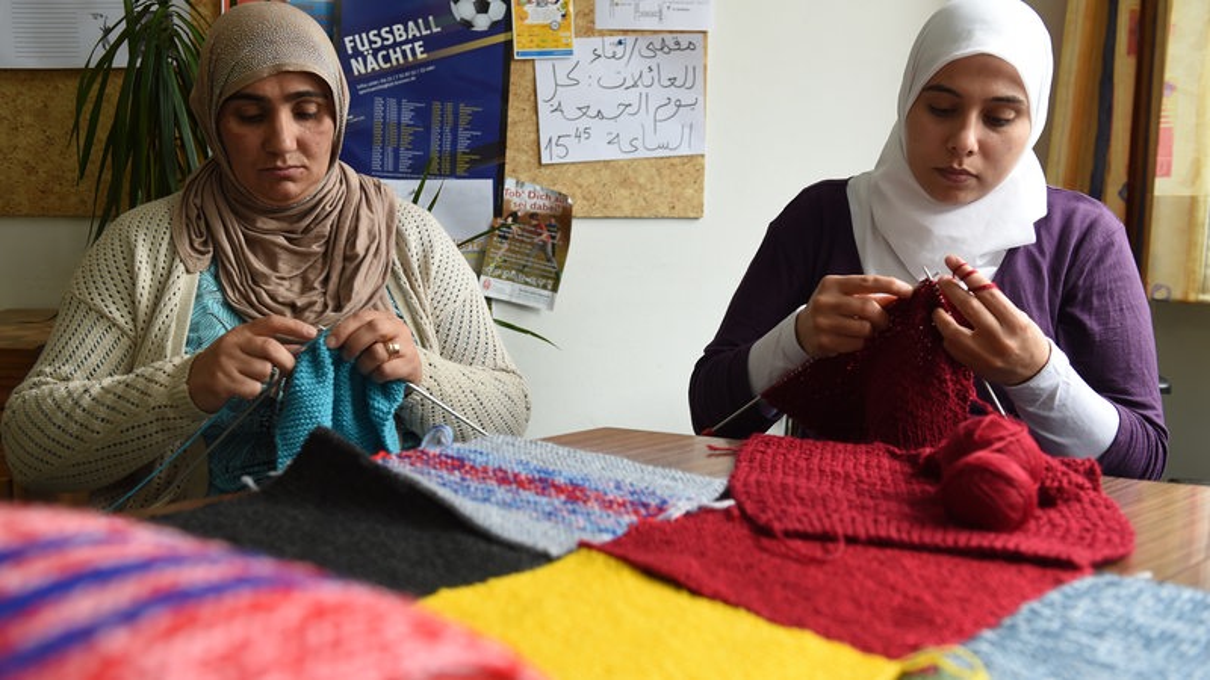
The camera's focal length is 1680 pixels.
[request] How do the knitted square @ [838, 581] and the blue knitted piece on table @ [548, 490] compare, which is closer to the camera?
[reply] knitted square
[request] Compute the real length of the red ball of yarn @ [991, 442]. Answer in centimeters. Number only.
[reply] 9
[request] Tell me the actual length of the knitted square @ [838, 581]. Answer in centimeters. Number only.
[reply] 37
[request] I'm trying to tell which is farther from the camera, the red ball of yarn @ [991, 442] or the knitting needle @ [983, 380].
[reply] knitting needle
